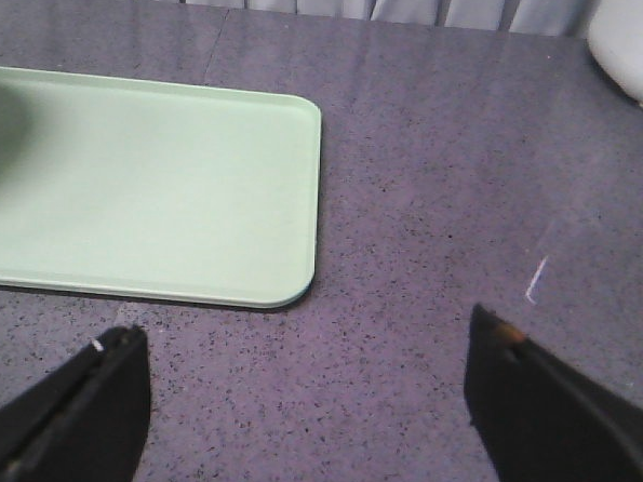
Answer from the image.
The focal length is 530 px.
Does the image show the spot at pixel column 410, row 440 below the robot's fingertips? Yes.
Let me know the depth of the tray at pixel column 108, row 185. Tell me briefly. Close to 432 mm.
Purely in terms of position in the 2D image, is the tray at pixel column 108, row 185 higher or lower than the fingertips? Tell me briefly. The tray at pixel column 108, row 185 is higher in the 2D image.
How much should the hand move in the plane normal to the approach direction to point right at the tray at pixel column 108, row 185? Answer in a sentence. It's 155 mm left and 58 mm down in the gripper's frame.
